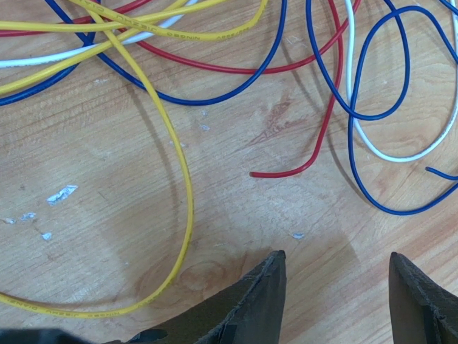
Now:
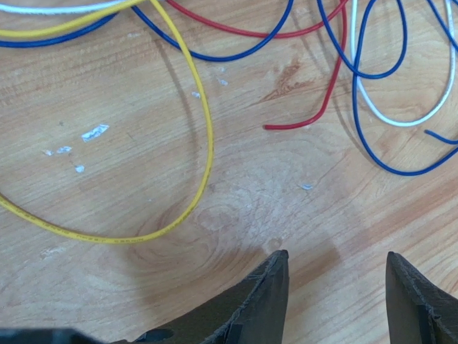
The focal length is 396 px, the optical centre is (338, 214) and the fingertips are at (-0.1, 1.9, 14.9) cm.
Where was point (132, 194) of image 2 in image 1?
[107, 258]
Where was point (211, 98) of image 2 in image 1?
[191, 147]
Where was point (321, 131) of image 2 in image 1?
[314, 174]
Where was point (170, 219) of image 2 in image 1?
[151, 283]
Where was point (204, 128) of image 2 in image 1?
[183, 181]
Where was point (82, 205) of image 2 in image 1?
[51, 274]
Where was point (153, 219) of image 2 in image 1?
[132, 282]
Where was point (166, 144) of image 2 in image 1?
[143, 201]
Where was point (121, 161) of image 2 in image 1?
[93, 224]
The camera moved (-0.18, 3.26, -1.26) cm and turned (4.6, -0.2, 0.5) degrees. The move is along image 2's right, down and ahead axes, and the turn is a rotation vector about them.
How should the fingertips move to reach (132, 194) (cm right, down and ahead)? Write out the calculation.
Same point in image 1: (107, 258)
Lens distortion: small
Corrected for the turn = (107, 258) rotated by (-4.6, 0.2, -0.5) degrees = (107, 292)
Disparity in y = 292 − 194 = 98 px
Pixels from centre = 292 − 214 = 78 px
Depth = (focal length × move down − pixels from centre × move ahead) / disparity = (396 × 3.26 − 78 × (-1.26)) / 98 = (1290.96 − (-98.28)) / 98 = 1389.24 / 98 = 14.2 cm
Right of the camera = (x − centre x) × depth / focal length = (132 − 338) × 14.2 / 396 = -7.4 cm
Down from the camera = (y − centre y) × depth / focal length = (194 − 214) × 14.2 / 396 = -0.7 cm
Offset = (right, down, depth) − fingertips = (-7.4, -0.7, 14.2) − (-0.1, 1.9, 14.9) = (-7.3, -2.6, -0.7) cm
Would the fingertips close on that exact spot? no
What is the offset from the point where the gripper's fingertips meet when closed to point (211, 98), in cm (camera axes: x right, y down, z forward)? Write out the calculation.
Same point in image 1: (191, 147)
Lens distortion: small
Corrected for the turn = (191, 147) rotated by (-4.6, 0.2, -0.5) degrees = (194, 181)
Disparity in y = 181 − 98 = 83 px
Pixels from centre = 181 − 214 = -33 px
Depth = (focal length × move down − pixels from centre × move ahead) / disparity = (396 × 3.26 − (-33) × (-1.26)) / 83 = (1290.96 − 41.58) / 83 = 1249.38 / 83 = 15.1 cm
Right of the camera = (x − centre x) × depth / focal length = (211 − 338) × 15.1 / 396 = -4.8 cm
Down from the camera = (y − centre y) × depth / focal length = (98 − 214) × 15.1 / 396 = -4.4 cm
Offset = (right, down, depth) − fingertips = (-4.8, -4.4, 15.1) − (-0.1, 1.9, 14.9) = (-4.7, -6.3, 0.2) cm
Would the fingertips close on that exact spot? no
